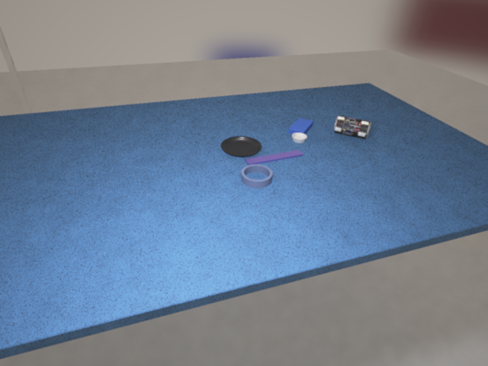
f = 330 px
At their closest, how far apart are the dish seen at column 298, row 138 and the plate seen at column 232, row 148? 0.125 m
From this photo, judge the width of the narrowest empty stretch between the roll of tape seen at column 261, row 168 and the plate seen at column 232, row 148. 0.069 m
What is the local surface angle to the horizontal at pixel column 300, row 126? 0°
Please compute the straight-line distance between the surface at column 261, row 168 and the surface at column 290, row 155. 0.145 m
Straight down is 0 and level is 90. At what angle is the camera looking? 55°
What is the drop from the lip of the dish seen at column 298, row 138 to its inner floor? 0.013 m
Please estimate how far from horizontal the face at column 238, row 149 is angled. 0°
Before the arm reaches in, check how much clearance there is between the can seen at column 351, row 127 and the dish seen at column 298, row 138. 0.116 m
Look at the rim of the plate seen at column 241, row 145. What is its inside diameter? 0.137 m
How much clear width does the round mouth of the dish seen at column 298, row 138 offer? 0.050 m
